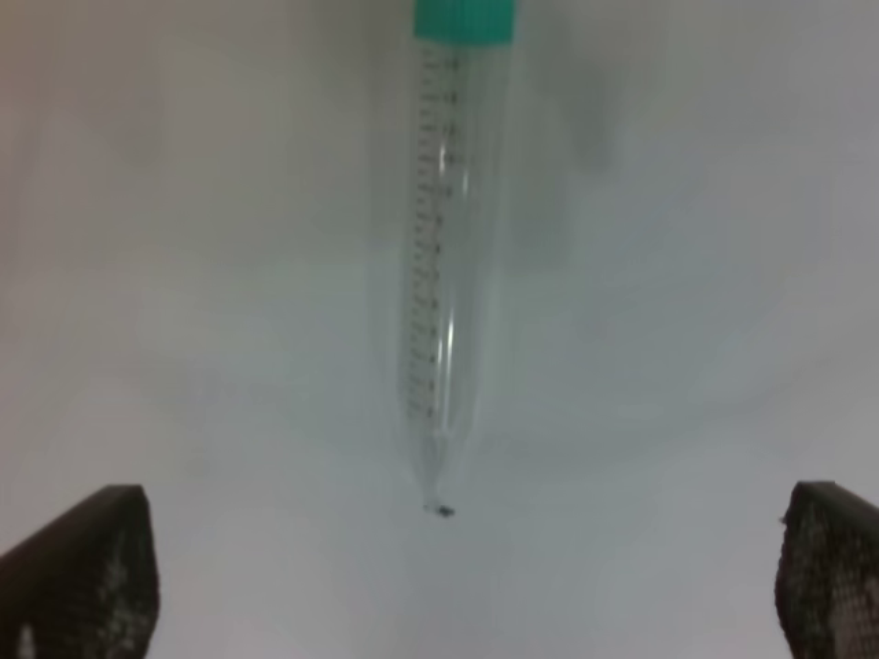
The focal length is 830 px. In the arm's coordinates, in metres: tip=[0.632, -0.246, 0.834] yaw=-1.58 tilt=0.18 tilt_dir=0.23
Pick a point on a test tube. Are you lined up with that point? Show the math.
Test tube: pixel (447, 275)
Spot straight below the gripper: (456, 372)
Error right in the image ≈ -0.003 m
Error up in the image ≈ 0.024 m
Image right, in the arm's axes = (cos(yaw), sin(yaw)) = (cos(-1.58), sin(-1.58)) = (-0.009, -1.000)
Image up, in the arm's axes = (-sin(yaw), cos(yaw)) = (1.000, -0.009)
Move = error right * image right + error up * image up = -0.003 * (-0.009, -1.000) + 0.024 * (1.000, -0.009) = (0.024, 0.003) m
Target = tip + move = (0.632, -0.246) + (0.024, 0.003) = (0.656, -0.243) m
Distance to move = sqrt(0.024^2 + 0.003^2) = 0.024 m
Lined up (within 0.02 m)? 0.024 >= 0.02, so no
